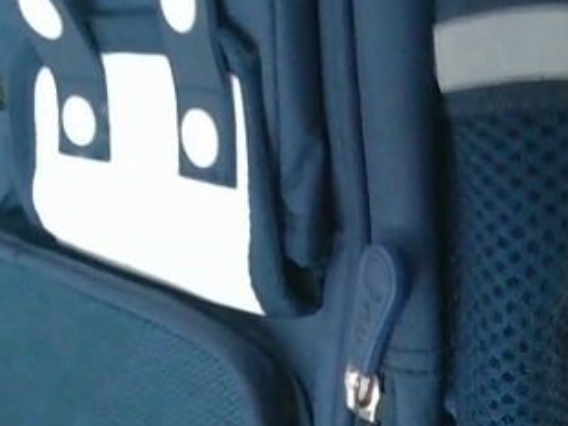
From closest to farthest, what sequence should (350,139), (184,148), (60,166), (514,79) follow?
(514,79) < (350,139) < (184,148) < (60,166)

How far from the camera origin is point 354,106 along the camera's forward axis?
14.5 cm

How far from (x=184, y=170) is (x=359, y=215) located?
5.8 centimetres

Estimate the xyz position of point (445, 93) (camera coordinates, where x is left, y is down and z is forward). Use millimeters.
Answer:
(-29, -21, 125)

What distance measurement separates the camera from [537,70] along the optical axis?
110 millimetres

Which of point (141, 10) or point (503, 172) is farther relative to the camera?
point (141, 10)

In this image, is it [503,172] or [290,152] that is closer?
[503,172]

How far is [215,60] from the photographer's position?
17.0 cm

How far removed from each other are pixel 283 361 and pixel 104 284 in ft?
0.217

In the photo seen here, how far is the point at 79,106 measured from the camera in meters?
0.222

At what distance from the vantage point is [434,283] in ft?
0.451

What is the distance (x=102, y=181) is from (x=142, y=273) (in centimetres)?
3.0

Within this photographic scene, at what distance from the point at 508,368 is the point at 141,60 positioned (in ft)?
0.416

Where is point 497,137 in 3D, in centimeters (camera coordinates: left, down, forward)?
(-3.6, -1.3, 11.6)

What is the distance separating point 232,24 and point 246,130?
2.4 centimetres

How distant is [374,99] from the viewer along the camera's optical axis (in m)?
0.138

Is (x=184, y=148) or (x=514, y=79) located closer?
(x=514, y=79)

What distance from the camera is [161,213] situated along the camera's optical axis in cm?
19.9

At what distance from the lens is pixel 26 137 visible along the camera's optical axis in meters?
0.248

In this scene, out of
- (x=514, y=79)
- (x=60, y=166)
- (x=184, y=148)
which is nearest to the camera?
(x=514, y=79)

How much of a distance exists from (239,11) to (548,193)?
8.4 cm

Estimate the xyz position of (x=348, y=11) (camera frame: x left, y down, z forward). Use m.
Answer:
(-0.013, -0.040, 0.143)

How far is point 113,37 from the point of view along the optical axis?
203mm
